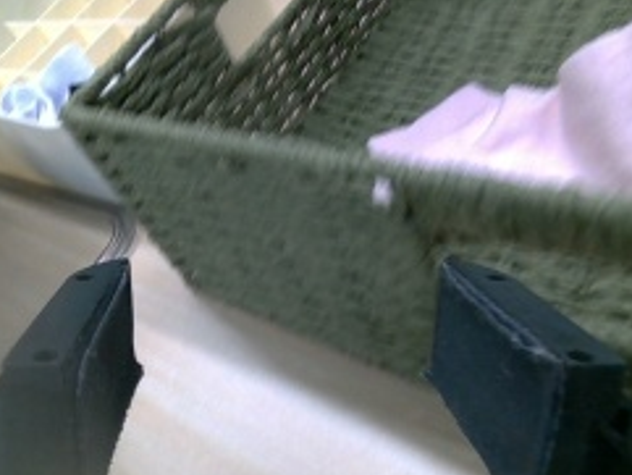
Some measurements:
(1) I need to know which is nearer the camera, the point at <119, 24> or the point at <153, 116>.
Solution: point at <153, 116>
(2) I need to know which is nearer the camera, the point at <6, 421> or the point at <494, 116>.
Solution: point at <6, 421>
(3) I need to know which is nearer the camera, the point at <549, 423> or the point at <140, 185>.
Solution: point at <549, 423>
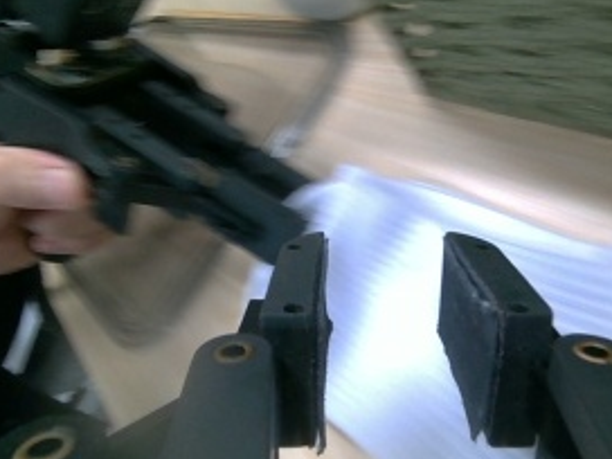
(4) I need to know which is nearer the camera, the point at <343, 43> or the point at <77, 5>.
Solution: point at <77, 5>
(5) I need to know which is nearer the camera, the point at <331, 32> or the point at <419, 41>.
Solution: point at <419, 41>
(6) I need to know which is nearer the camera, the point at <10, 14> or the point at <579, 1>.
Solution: point at <579, 1>
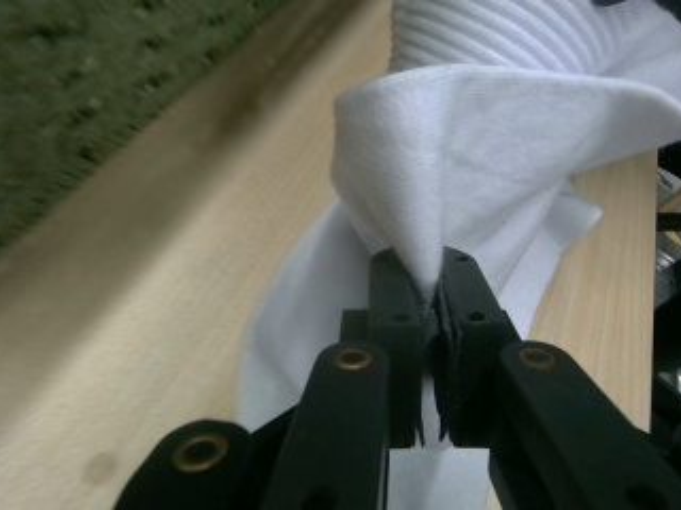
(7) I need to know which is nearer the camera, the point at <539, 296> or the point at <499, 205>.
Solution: point at <499, 205>
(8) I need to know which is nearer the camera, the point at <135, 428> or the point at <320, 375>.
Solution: point at <320, 375>
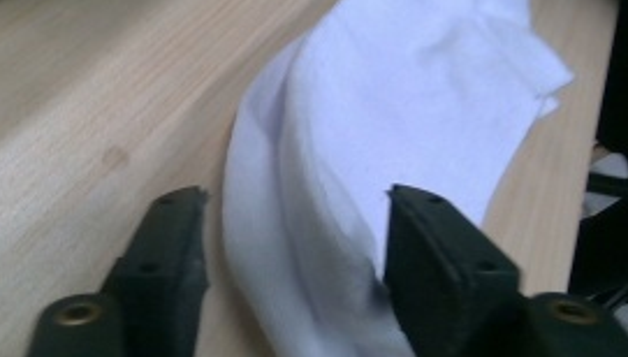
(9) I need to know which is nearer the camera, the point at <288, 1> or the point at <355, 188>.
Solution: point at <355, 188>
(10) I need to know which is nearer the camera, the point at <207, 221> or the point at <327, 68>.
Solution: point at <207, 221>
